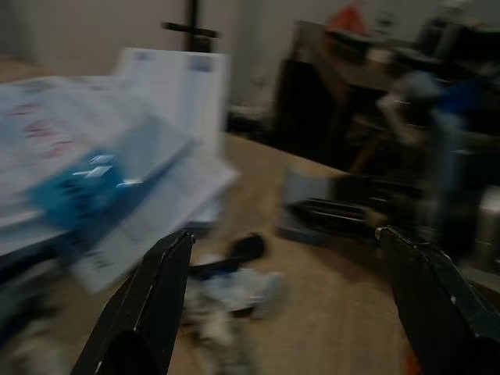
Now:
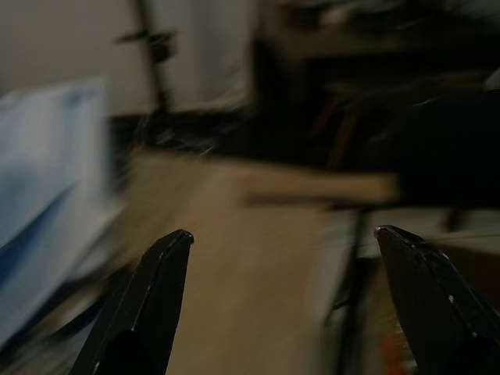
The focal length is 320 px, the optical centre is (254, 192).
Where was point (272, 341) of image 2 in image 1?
[303, 306]
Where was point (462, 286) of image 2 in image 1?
on the gripper
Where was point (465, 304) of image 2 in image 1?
on the gripper
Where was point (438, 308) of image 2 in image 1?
on the gripper
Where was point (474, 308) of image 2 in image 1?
on the gripper
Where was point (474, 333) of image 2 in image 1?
on the gripper
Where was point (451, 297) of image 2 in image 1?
on the gripper
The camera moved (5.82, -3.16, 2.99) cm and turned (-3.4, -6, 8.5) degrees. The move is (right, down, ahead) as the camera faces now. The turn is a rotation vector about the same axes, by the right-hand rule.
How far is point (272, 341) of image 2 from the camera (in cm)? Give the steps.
In image 1: (303, 306)
Lens distortion: small
Without the rotation = (303, 306) rotated by (3.4, 6, -8.5) degrees = (352, 277)
Shift in x = 352 - 272 = 80 px
Pixels from centre = 352 - 254 = 98 px
Depth = (focal length · move right - pixels from centre · move ahead) / shift = (320 · 5.82 - 98 · 2.99) / 80 = (1862.4 - 293.02) / 80 = 1569.38 / 80 = 19.6 cm
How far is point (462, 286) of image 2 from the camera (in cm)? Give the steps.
In image 1: it moves with the camera, so can't triangulate
Depth ≈ 7.2 cm
